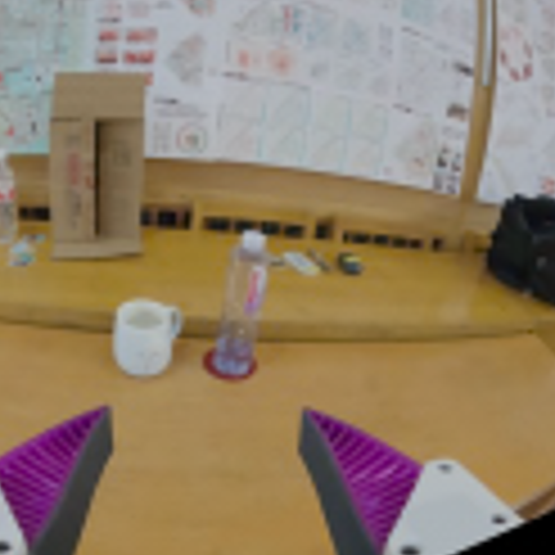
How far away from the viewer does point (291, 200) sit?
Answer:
1144 millimeters.
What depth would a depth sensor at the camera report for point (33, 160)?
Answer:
926 millimeters.
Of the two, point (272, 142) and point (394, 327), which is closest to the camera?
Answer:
Point (394, 327).
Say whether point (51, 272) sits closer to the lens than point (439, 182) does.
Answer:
Yes.
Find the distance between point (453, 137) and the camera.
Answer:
1156 millimeters.
